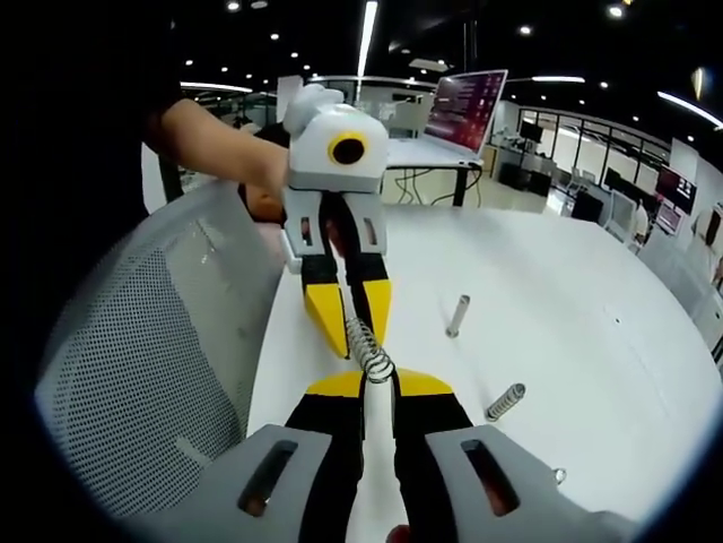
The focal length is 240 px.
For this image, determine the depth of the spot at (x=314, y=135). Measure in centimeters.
14.2
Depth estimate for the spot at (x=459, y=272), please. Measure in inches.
14.9
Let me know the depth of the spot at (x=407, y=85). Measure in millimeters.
4514
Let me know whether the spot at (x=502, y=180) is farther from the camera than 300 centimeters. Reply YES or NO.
YES
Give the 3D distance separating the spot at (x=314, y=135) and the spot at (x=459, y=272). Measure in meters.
0.317
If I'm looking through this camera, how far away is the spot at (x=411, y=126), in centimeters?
505.0
